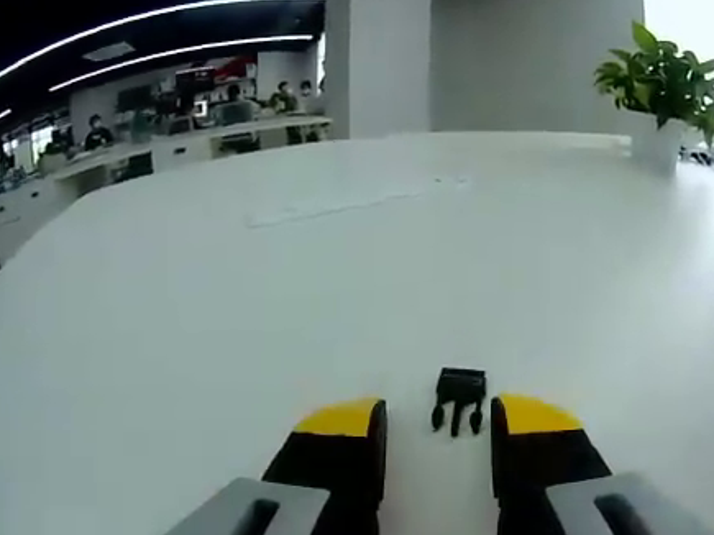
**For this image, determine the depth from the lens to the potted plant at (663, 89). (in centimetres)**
Around 48.1 centimetres.

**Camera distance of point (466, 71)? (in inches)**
Around 111.8 inches.

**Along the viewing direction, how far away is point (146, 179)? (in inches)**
Around 25.2 inches.

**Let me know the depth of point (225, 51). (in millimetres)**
Around 3864 millimetres.

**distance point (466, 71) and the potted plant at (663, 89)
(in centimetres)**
Around 280.2 centimetres.

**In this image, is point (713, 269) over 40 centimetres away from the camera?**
No.

